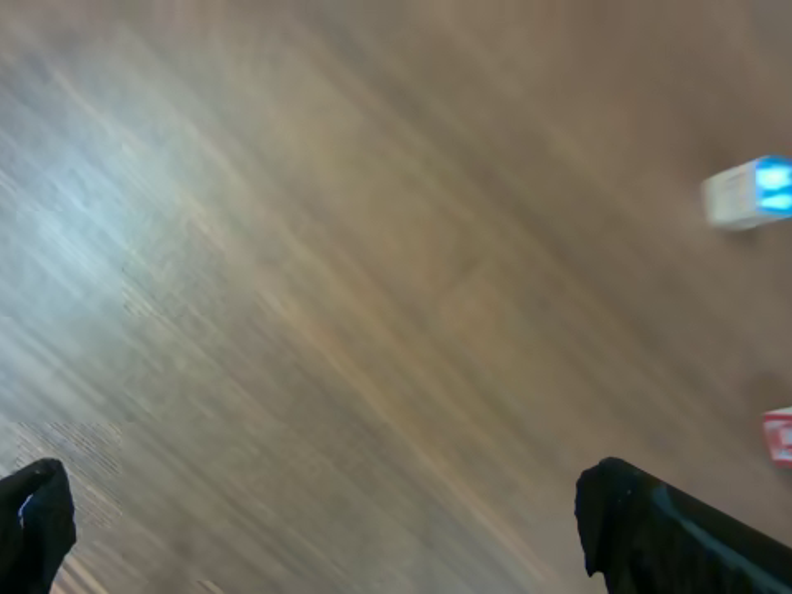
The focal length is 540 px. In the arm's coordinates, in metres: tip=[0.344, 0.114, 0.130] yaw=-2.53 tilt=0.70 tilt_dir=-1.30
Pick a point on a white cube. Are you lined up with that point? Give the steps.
White cube: pixel (756, 192)
Spot straight below the gripper: (241, 439)
Error right in the image ≈ 0.285 m
Error up in the image ≈ 0.138 m
Image right, in the arm's axes = (cos(yaw), sin(yaw)) = (cos(-2.53), sin(-2.53)) = (-0.819, -0.574)
Image up, in the arm's axes = (-sin(yaw), cos(yaw)) = (0.574, -0.819)
Move = error right · image right + error up · image up = 0.285 · (-0.819, -0.574) + 0.138 · (0.574, -0.819) = (-0.154, -0.277) m
New position = tip + move = (0.344, 0.114) + (-0.154, -0.277) = (0.190, -0.163) m
Distance to move = √((-0.154)² + (-0.277)²) = 0.317 m
Lined up (within 0.02 m)? 0.317 ≥ 0.02, so no
